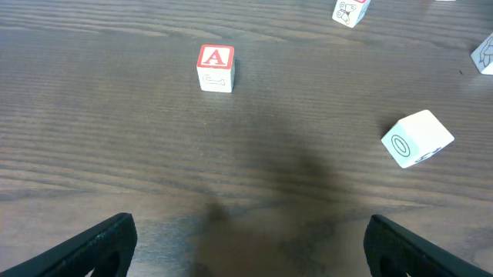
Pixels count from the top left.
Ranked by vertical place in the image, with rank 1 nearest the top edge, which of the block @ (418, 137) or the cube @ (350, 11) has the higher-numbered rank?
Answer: The block.
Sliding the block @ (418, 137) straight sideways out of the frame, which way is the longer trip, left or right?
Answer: Left.
